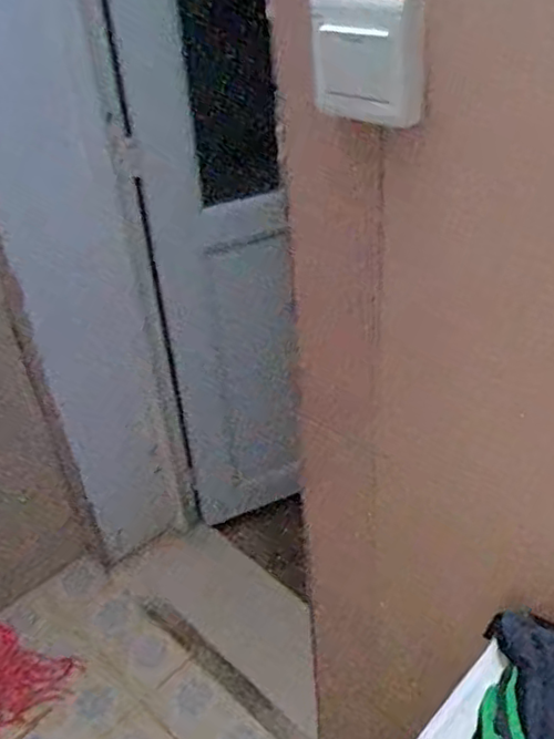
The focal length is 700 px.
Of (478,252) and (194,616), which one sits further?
(194,616)

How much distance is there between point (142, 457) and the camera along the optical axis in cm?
169.9

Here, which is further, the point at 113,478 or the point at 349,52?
the point at 113,478

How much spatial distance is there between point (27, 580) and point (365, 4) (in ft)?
4.92

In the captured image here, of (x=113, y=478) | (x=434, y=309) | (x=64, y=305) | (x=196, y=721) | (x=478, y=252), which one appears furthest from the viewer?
(x=113, y=478)

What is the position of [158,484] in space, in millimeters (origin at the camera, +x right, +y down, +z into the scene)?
(-289, 283, 1741)

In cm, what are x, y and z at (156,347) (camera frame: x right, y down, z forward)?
(-25.1, -4.6, 148.9)

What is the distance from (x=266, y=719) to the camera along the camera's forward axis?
1485 mm

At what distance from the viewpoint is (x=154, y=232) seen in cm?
128.7

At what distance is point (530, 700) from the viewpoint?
0.61 metres

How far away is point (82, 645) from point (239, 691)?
1.226ft

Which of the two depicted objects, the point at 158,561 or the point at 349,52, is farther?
the point at 158,561

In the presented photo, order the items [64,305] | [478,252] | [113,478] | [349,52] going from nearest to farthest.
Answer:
1. [349,52]
2. [478,252]
3. [64,305]
4. [113,478]

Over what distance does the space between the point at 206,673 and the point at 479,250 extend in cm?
108.8

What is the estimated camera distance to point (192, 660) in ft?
5.14

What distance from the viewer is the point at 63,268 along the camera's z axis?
1207 millimetres

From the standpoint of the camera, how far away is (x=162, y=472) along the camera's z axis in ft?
5.68

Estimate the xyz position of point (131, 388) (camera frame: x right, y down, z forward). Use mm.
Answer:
(-322, 42, 1578)

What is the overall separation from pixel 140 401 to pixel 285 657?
0.65m

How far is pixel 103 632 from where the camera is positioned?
5.340 feet

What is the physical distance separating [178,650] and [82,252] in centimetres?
92.2

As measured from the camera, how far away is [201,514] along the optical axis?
1783 millimetres

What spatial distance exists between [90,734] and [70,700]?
0.09 meters
